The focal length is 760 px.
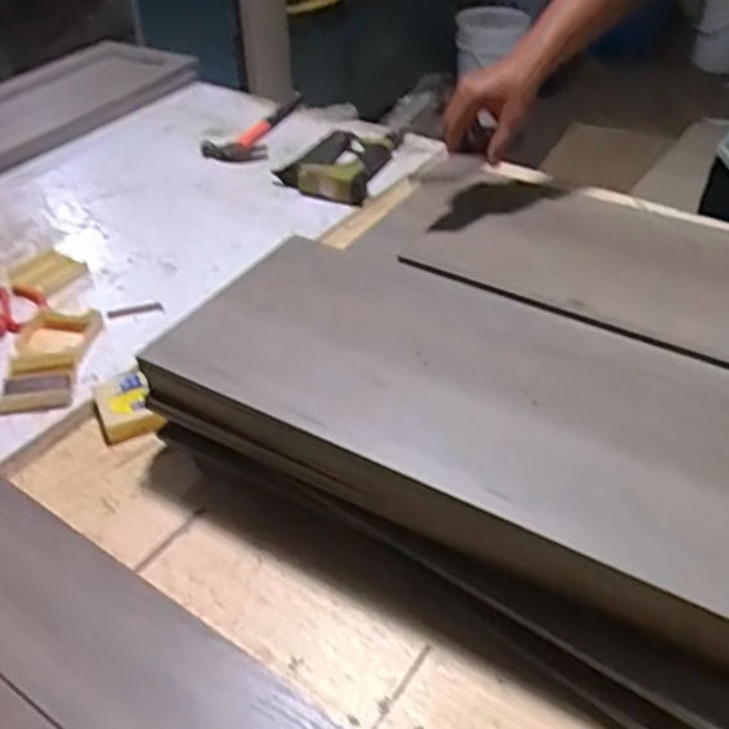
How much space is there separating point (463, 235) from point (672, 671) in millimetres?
608

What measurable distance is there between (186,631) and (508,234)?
0.632 meters

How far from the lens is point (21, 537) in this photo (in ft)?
2.089

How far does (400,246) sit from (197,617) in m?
0.565

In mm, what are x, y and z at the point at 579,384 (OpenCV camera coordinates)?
(171, 16, 602)

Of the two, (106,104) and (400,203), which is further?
(106,104)

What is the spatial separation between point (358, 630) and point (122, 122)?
1010 mm

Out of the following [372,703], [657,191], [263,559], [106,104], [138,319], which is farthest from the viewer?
[657,191]

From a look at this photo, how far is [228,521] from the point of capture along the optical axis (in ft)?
2.162

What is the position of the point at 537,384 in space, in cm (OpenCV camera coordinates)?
(13.6, 1.6, 59.8)

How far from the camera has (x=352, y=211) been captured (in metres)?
1.083

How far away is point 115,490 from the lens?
67.7 centimetres

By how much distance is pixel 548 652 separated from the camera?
1.820 ft

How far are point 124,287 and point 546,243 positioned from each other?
1.734ft

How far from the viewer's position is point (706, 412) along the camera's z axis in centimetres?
58.3

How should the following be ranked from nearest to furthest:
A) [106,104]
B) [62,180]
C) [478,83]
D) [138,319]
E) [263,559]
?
[263,559]
[138,319]
[478,83]
[62,180]
[106,104]

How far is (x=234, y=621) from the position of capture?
0.583 m

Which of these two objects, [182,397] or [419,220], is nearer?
[182,397]

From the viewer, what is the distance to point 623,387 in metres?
0.604

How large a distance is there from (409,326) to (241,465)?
189mm

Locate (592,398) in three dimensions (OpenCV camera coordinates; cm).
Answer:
(17.9, 2.7, 59.4)

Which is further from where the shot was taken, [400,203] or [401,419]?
[400,203]

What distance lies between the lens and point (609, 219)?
3.182 feet
